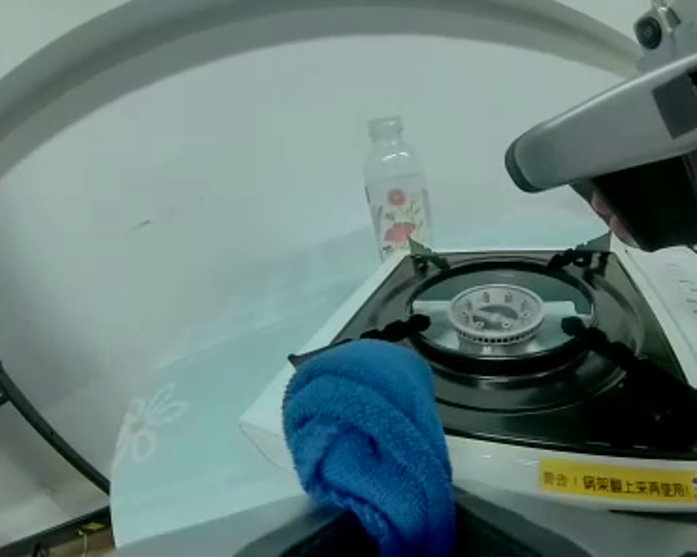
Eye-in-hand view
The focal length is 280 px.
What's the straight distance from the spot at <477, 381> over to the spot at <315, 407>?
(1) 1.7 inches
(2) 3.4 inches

(2)

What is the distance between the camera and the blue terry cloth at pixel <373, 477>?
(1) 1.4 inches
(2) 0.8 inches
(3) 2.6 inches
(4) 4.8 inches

(3)

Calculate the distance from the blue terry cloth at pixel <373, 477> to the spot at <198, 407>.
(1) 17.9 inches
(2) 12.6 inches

(2)

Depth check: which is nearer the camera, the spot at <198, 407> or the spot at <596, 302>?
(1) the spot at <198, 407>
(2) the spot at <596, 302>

(2)

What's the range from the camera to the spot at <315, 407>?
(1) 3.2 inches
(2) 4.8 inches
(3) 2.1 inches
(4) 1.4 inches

(1)

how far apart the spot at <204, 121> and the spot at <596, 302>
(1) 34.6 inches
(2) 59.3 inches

(1)

